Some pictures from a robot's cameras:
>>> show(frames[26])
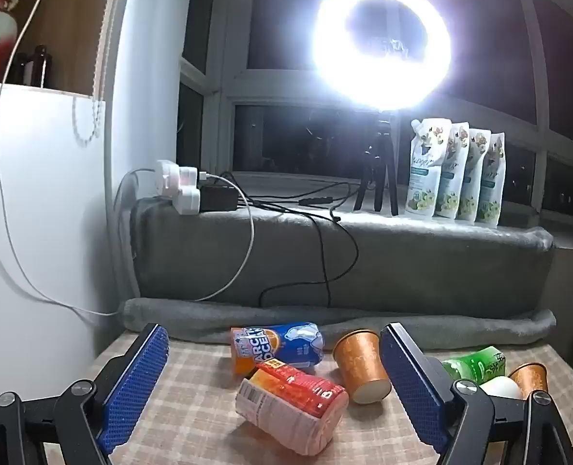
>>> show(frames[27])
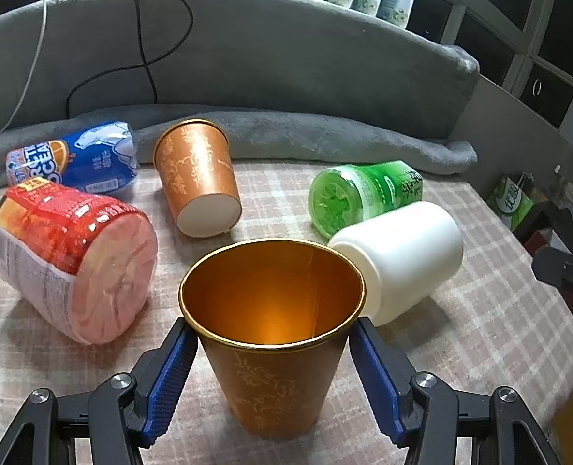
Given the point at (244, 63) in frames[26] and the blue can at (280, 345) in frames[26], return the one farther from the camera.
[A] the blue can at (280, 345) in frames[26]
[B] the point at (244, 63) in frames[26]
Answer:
[B] the point at (244, 63) in frames[26]
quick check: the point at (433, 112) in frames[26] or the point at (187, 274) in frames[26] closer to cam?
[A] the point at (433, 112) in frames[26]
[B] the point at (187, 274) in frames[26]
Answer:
[B] the point at (187, 274) in frames[26]
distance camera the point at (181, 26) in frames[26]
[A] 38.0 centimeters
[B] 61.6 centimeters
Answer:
[B] 61.6 centimeters
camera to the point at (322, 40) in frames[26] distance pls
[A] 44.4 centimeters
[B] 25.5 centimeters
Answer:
[A] 44.4 centimeters
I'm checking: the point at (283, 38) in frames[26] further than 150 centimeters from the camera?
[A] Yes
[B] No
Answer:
[B] No
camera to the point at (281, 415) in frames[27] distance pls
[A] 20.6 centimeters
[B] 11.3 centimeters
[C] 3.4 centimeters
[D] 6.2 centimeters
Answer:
[B] 11.3 centimeters
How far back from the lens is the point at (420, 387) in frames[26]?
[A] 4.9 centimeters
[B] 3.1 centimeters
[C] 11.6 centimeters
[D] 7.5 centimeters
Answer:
[D] 7.5 centimeters
